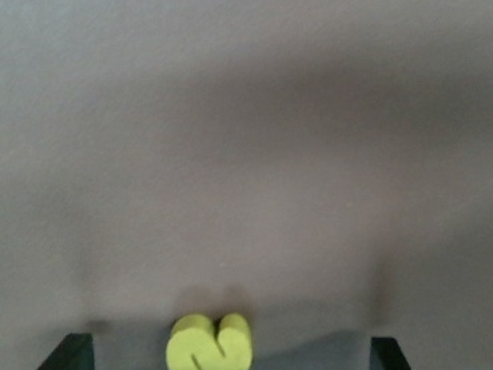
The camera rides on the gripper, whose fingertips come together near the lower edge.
Query: Which side would I find the yellow letter on relative to my fingers, left or right?
Result: left
